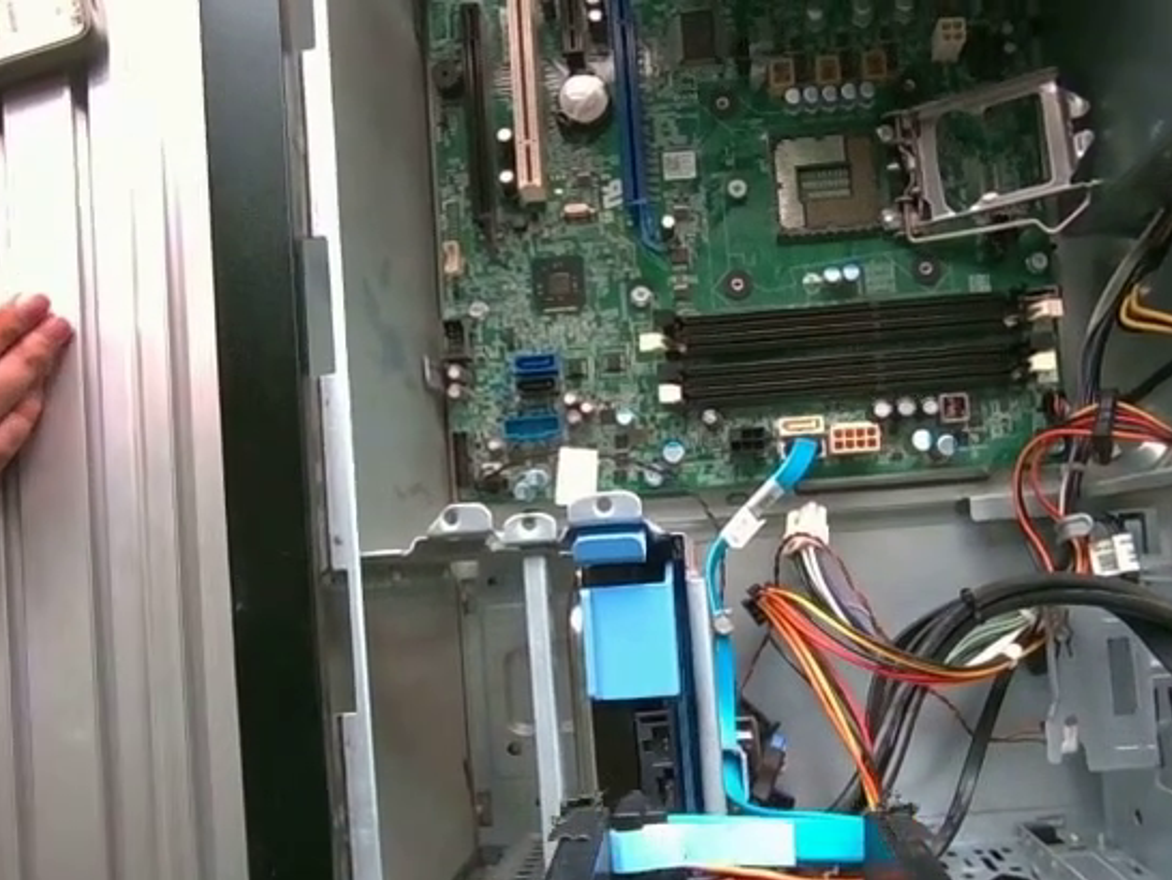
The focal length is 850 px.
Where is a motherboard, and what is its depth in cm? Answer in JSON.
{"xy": [730, 237], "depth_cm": 34.4}
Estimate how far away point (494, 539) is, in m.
0.207
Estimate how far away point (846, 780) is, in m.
0.349
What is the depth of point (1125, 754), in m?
0.288
